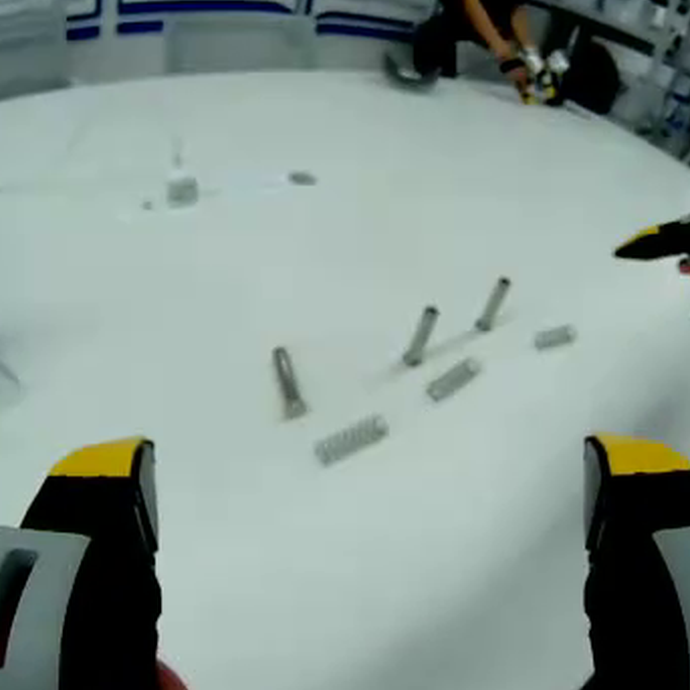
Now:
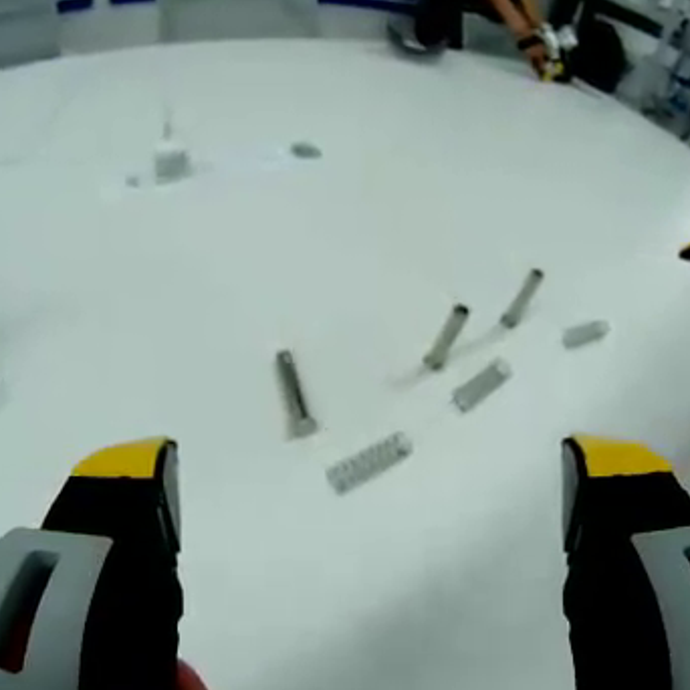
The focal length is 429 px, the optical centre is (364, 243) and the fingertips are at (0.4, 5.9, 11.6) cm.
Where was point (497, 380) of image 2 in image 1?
[468, 375]
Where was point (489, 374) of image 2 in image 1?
[460, 370]
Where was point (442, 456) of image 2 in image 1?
[418, 439]
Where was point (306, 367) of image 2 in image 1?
[298, 361]
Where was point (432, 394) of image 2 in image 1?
[409, 386]
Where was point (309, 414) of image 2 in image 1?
[300, 399]
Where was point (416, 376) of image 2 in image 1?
[395, 370]
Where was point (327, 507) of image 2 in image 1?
[313, 478]
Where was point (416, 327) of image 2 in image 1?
[397, 332]
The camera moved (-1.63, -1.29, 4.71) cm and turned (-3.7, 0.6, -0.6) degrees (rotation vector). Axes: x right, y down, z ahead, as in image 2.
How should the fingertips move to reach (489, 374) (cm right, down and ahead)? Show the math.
In image 1: (460, 370)
Lens distortion: too large to triangulate
Depth by eye ≈ 29.3 cm
Right of the camera ≈ 9.1 cm
Down from the camera ≈ 9.5 cm
Offset = (right, down, depth) − fingertips = (9.1, 9.5, 29.3) − (0.4, 5.9, 11.6) = (8.7, 3.6, 17.7) cm
Between the fingers? no
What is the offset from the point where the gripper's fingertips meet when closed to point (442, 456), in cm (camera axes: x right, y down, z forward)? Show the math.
In image 1: (418, 439)
Lens distortion: too large to triangulate
Depth by eye ≈ 24.4 cm
Right of the camera ≈ 5.0 cm
Down from the camera ≈ 13.5 cm
Offset = (right, down, depth) − fingertips = (5.0, 13.5, 24.4) − (0.4, 5.9, 11.6) = (4.6, 7.6, 12.8) cm
Between the fingers? no
